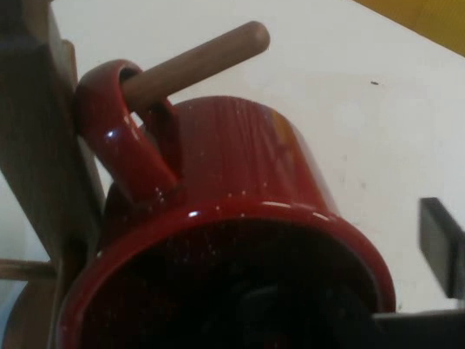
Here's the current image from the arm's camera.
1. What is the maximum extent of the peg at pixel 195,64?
About 1.8 inches.
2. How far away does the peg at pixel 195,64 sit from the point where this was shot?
About 5.9 inches.
